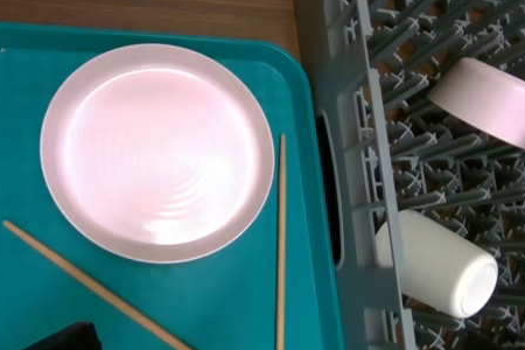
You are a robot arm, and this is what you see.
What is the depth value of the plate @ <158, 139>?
Approx. 33.0 cm
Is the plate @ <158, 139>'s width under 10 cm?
No
